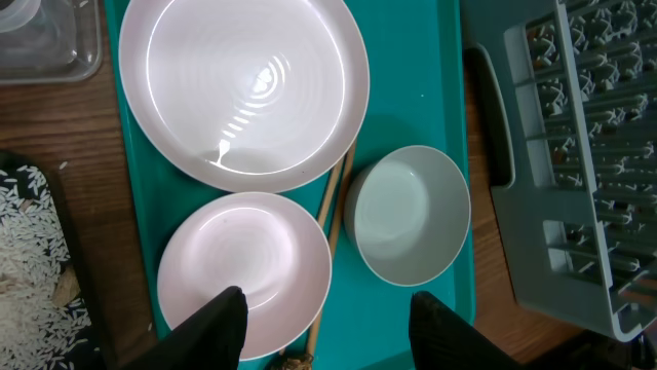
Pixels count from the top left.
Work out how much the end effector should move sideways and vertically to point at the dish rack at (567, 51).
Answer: right 19.2cm, up 5.2cm
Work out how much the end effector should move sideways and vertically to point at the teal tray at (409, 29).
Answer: right 7.7cm, up 6.7cm
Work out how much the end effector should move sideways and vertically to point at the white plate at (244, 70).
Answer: left 6.6cm, up 3.9cm
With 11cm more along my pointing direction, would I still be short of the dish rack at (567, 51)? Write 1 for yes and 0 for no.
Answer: 1
